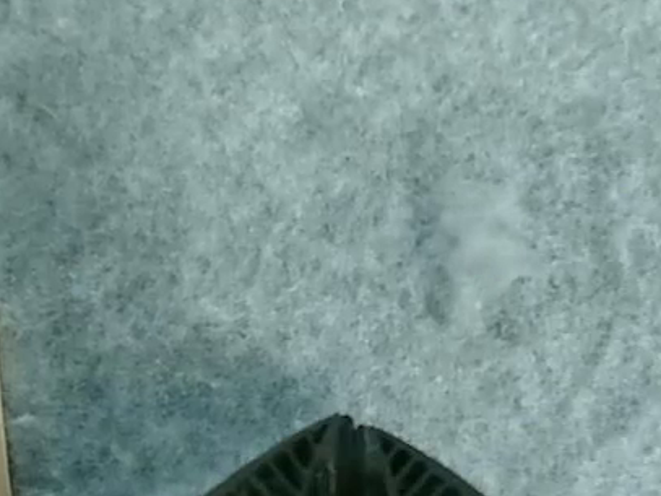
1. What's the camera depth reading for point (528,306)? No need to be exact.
6 in
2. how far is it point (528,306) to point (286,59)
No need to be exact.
3 in
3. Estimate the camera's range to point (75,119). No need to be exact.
7 in
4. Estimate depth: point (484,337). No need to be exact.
6 in
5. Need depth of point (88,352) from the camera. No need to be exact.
7 in
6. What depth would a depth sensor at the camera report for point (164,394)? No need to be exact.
7 in
